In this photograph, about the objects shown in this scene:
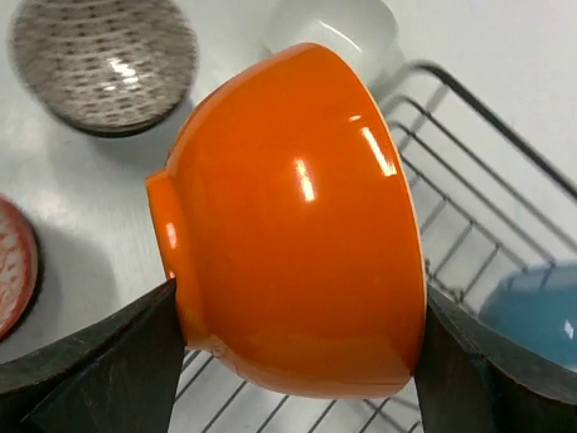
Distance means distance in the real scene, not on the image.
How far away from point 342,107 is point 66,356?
0.079 m

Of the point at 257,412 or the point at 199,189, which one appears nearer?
the point at 199,189

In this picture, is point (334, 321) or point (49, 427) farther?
point (334, 321)

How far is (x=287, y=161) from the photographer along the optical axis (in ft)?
0.382

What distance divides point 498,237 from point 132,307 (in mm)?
383

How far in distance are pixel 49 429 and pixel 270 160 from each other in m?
0.070

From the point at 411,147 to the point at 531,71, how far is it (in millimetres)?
156

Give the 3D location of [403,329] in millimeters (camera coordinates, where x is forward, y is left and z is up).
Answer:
(119, -28, -27)

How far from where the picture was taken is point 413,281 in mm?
115

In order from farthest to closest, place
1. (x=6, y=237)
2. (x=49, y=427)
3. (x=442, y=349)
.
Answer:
(x=6, y=237) → (x=442, y=349) → (x=49, y=427)

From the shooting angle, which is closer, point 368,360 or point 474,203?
point 368,360

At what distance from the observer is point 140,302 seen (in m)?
0.126

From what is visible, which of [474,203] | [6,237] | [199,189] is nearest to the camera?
[199,189]

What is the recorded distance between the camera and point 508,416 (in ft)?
0.220

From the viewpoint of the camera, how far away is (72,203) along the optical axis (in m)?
0.393

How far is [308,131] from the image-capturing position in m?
0.118

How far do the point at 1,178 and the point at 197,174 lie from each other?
1.076ft

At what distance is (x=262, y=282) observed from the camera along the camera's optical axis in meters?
0.117

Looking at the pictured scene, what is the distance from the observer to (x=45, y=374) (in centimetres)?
8.0

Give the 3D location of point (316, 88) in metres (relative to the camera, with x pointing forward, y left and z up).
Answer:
(0.124, -0.007, 0.032)

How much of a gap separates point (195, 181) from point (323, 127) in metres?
0.035

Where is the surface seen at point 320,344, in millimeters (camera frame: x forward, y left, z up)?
(120, -8, -31)

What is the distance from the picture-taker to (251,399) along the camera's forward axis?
375 mm
